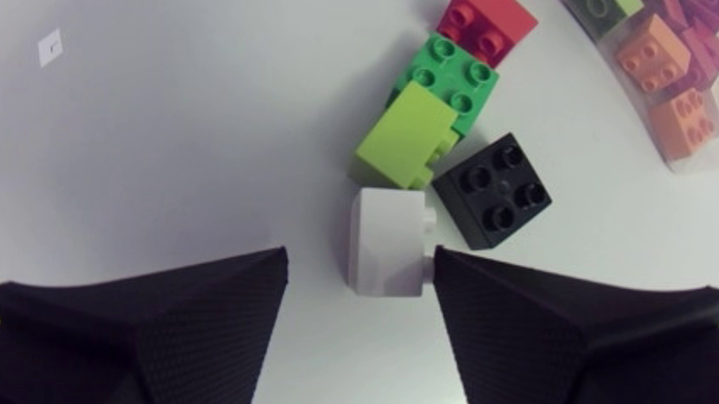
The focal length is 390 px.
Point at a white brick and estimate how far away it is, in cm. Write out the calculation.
Pixel: (389, 239)
Edge pixels: (386, 296), (394, 189)
Size in the image = sqrt((394 - 386)^2 + (296 - 189)^2) = 107 px
Real size: about 3.2 cm
Depth = focal length * real size / size in the image = 390 * 3.2 / 107 = 11.7 cm
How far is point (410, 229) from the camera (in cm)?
11.4
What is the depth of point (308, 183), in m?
0.14
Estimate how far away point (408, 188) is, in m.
0.12
